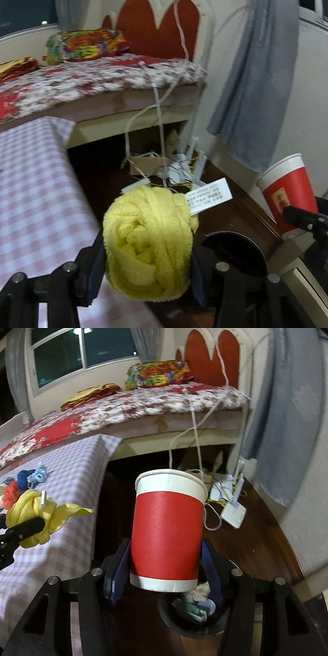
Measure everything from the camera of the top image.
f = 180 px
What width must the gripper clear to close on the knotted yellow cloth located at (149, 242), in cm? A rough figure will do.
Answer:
5 cm
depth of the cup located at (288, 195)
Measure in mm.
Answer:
142 mm
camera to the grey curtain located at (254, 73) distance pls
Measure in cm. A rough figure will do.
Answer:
42 cm
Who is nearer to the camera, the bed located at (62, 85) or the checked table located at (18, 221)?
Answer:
the checked table
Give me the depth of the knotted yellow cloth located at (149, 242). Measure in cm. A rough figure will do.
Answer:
9 cm
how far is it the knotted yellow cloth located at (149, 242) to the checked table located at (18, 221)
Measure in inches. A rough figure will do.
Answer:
9 in
